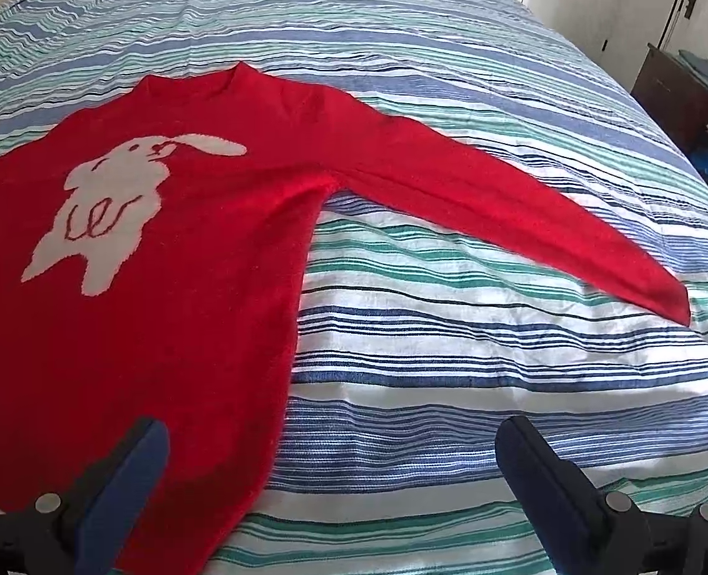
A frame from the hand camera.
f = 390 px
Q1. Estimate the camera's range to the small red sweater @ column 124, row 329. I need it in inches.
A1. 8.1 inches

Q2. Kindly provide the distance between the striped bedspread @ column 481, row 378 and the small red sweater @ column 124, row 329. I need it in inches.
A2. 8.6 inches

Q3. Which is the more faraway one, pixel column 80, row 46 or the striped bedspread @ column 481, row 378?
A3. Pixel column 80, row 46

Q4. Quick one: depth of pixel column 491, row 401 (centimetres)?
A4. 21.0 centimetres

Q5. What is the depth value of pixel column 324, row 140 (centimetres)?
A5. 34.8 centimetres

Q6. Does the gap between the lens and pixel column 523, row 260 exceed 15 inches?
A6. No

